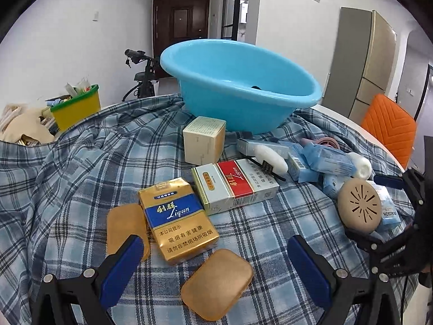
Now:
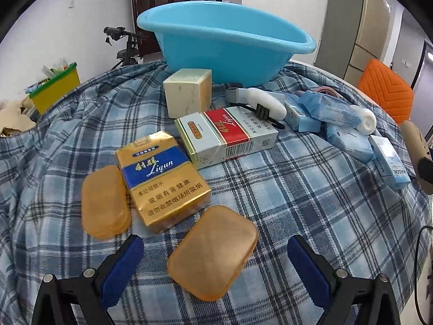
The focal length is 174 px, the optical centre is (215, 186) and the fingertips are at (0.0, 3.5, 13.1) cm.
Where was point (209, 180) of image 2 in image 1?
[217, 225]
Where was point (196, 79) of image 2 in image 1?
[212, 132]
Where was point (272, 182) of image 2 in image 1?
[270, 229]
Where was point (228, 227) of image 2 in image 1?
[230, 266]
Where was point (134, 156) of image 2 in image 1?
[155, 199]
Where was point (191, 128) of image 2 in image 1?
[205, 179]
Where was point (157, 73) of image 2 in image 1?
[175, 114]
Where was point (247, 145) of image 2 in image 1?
[251, 197]
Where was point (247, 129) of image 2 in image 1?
[252, 184]
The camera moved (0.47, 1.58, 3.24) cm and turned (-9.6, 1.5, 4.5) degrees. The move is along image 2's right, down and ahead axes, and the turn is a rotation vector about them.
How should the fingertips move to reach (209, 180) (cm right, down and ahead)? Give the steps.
Same point in image 1: (217, 225)
Lens distortion: too large to triangulate
Estimated depth ≈ 15.1 cm
Right of the camera = (x - centre x) * depth / focal length = (209 - 215) * 15.1 / 174 = -0.5 cm
Down from the camera = (y - centre y) * depth / focal length = (180 - 186) * 15.1 / 174 = -0.5 cm
Offset = (right, down, depth) - fingertips = (-0.5, -0.5, 15.1) - (0.0, 3.5, 13.1) = (-0.5, -4.0, 2.0) cm
If I closed now, would that point be between the fingertips? no
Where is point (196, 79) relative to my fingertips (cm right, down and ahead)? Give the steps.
Same point in image 1: (212, 132)
Lens distortion: too large to triangulate
Estimated depth ≈ 16.2 cm
Right of the camera ≈ -2.1 cm
Down from the camera ≈ -11.6 cm
Offset = (right, down, depth) - fingertips = (-2.1, -11.6, 16.2) - (0.0, 3.5, 13.1) = (-2.1, -15.1, 3.1) cm
If I closed now, would that point be between the fingertips? no
